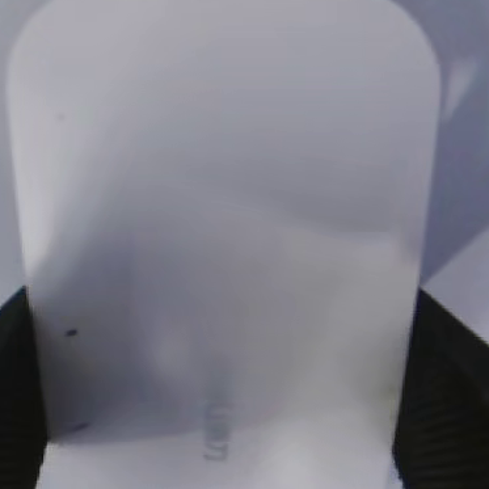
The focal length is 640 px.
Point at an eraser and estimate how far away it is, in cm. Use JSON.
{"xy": [223, 224], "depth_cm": 10.0}
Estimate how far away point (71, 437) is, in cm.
11.3
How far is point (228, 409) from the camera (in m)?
0.112
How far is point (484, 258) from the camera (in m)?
0.129
